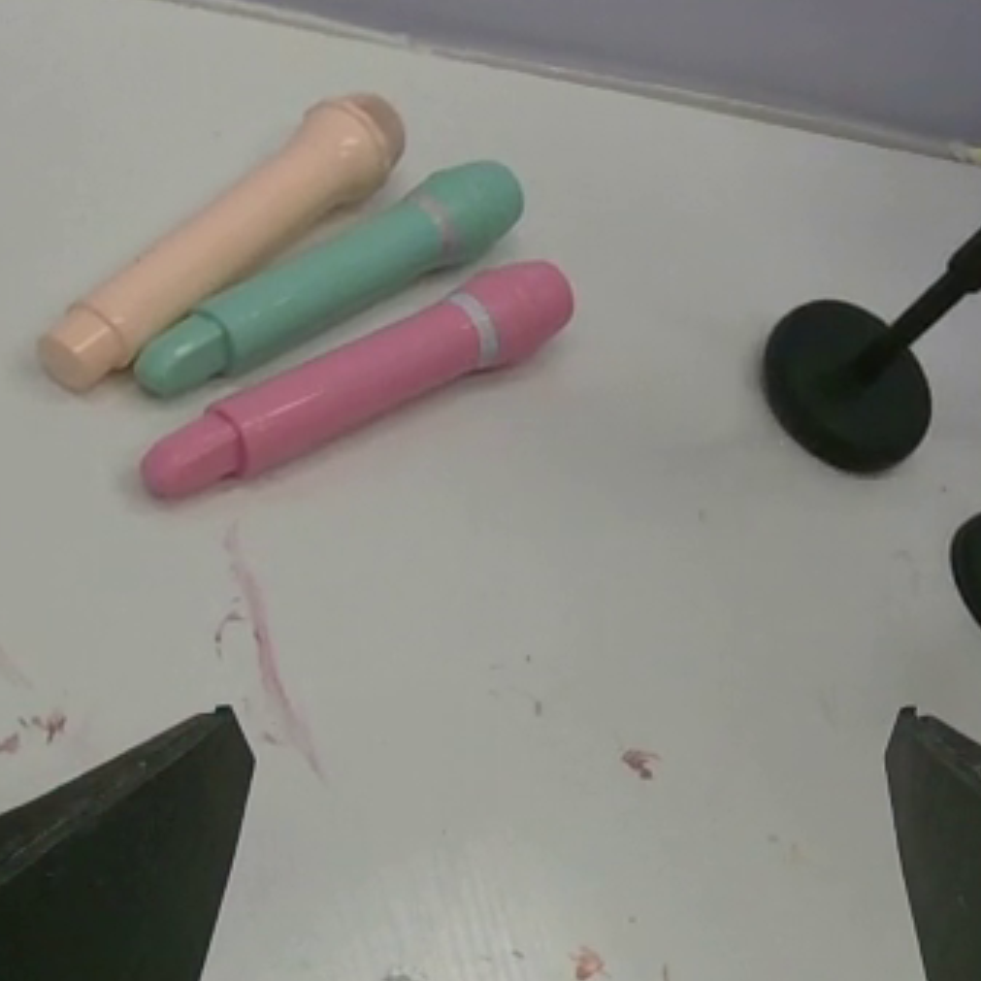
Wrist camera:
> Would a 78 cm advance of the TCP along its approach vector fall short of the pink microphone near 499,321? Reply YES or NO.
NO
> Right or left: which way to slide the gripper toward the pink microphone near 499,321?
left
